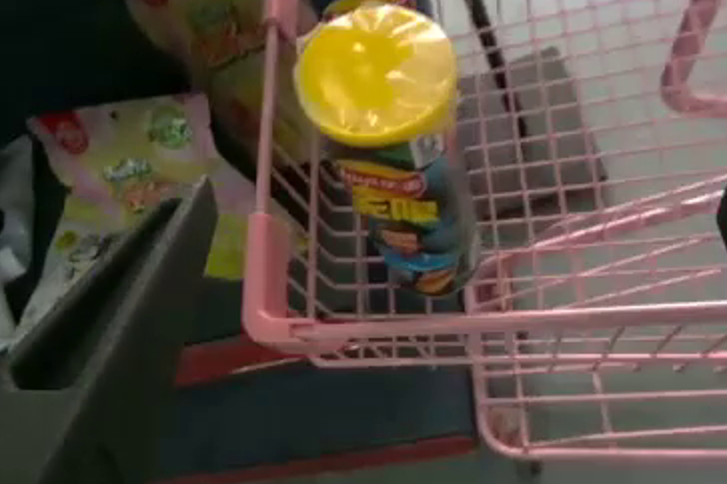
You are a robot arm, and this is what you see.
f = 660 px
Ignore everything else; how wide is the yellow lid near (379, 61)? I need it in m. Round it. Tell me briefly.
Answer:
Around 0.07 m, I'd say.
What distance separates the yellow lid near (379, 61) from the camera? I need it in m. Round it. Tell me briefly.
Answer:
Looks like 0.27 m.
